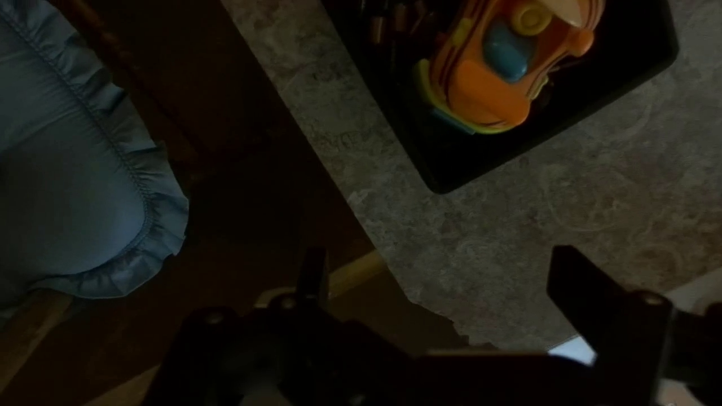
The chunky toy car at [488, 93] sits 0.23 m from the camera.
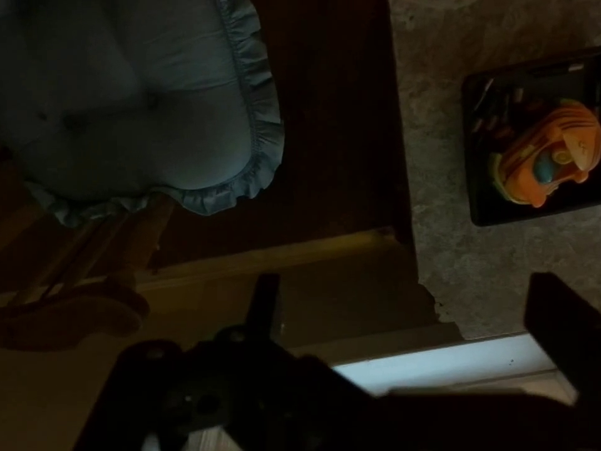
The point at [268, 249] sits 1.27 m from the camera.
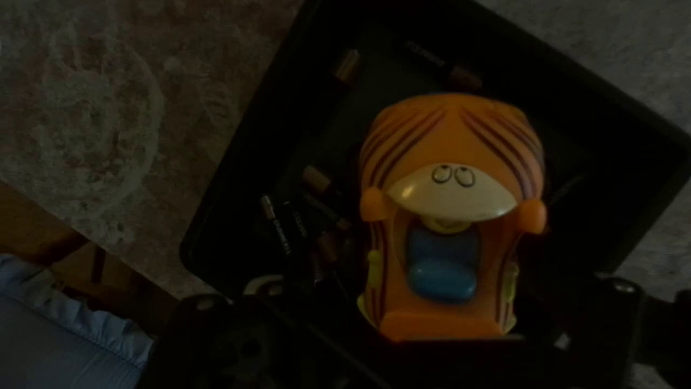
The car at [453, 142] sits 0.16 m from the camera.
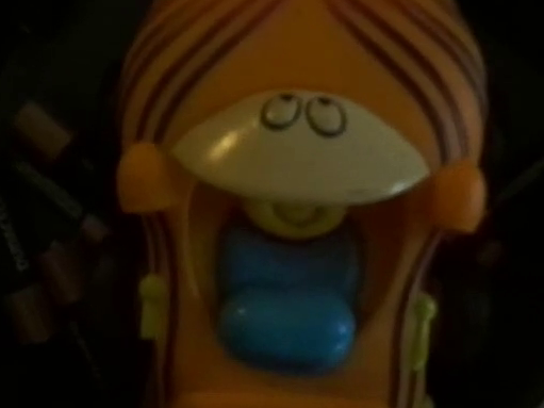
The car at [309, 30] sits 0.16 m from the camera.
